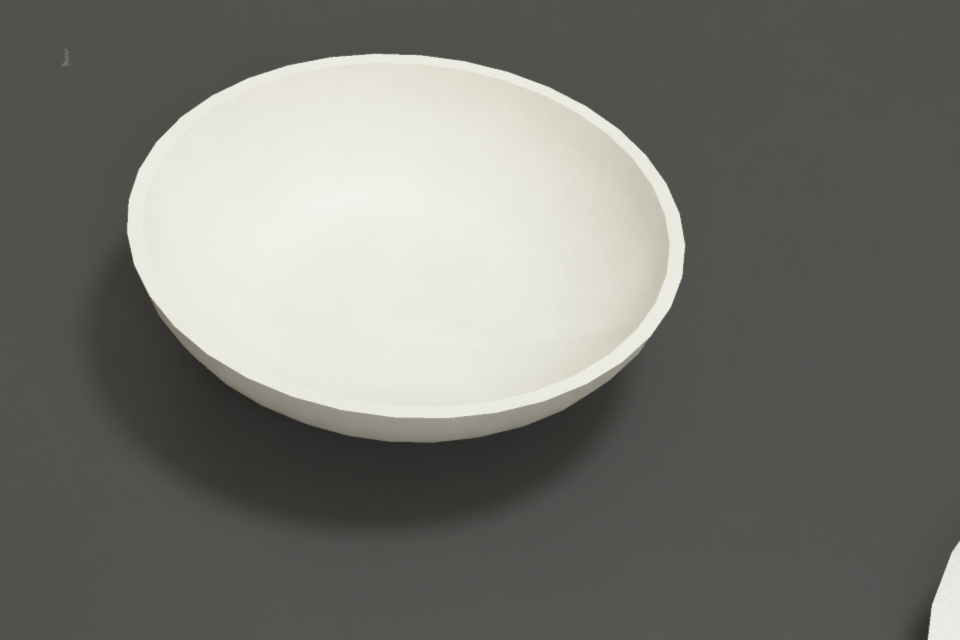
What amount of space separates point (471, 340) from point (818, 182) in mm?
99

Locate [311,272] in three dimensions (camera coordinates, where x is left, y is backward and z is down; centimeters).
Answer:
(3.4, -56.5, -1.0)

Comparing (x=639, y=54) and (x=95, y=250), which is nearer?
(x=95, y=250)

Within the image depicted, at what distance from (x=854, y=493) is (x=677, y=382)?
4.4cm

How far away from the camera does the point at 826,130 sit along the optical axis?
621mm

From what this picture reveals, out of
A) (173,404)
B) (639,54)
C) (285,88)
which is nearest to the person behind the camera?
(173,404)

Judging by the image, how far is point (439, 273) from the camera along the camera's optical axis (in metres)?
0.568

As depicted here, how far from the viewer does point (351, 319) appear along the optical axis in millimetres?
556

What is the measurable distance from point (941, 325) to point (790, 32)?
0.336 feet

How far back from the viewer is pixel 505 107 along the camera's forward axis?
58.1 centimetres

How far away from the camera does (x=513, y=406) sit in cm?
50.7

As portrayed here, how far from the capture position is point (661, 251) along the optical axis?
548 mm

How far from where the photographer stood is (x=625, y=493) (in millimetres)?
531

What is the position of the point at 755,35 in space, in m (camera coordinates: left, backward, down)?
(-0.064, -0.646, -0.067)

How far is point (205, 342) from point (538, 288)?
8.4 cm

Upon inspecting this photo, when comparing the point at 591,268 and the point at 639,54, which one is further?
the point at 639,54

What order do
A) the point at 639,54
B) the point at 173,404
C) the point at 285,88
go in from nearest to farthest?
the point at 173,404 < the point at 285,88 < the point at 639,54

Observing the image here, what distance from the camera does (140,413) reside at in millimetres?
537

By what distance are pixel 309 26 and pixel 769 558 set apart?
18.4cm

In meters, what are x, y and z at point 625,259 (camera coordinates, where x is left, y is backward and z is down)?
(-0.029, -0.559, -0.012)

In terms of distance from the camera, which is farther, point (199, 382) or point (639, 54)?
point (639, 54)

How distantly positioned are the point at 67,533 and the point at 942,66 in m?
0.246

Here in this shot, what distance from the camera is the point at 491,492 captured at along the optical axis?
52.9 cm
